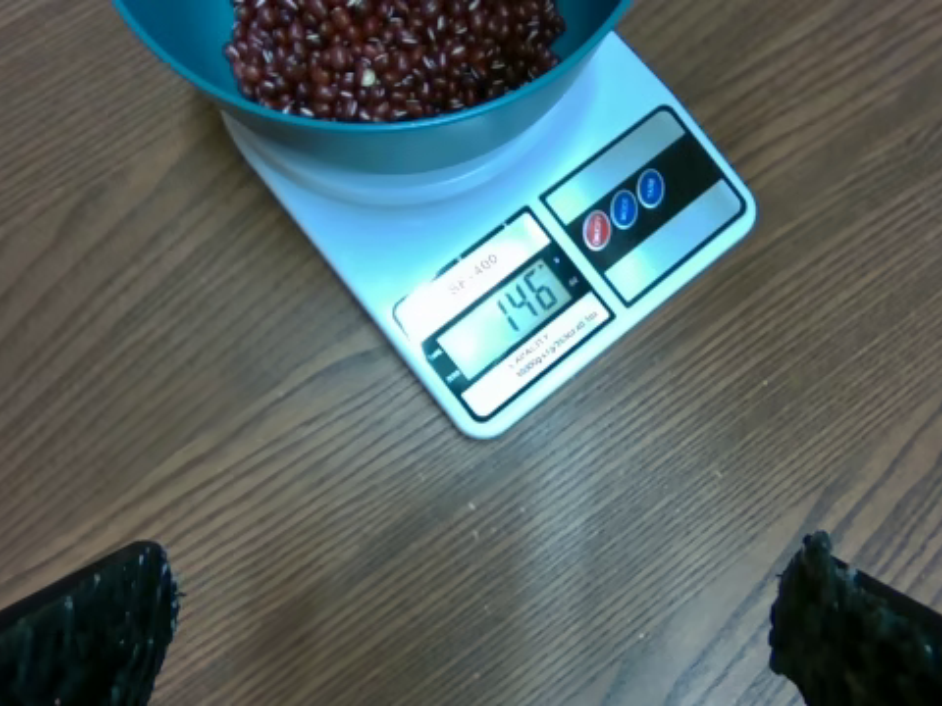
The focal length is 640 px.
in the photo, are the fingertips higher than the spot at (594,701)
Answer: Yes.
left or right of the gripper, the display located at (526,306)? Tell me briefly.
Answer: Should be right.
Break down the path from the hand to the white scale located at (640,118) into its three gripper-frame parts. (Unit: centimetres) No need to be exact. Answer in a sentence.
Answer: The fingertips need to go 6 centimetres to the right, 5 centimetres up and 20 centimetres forward.
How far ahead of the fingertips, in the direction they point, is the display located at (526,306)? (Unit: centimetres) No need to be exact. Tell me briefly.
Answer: About 16 centimetres along the axis.
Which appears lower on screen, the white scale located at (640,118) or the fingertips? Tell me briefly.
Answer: The fingertips are lower in the photo.
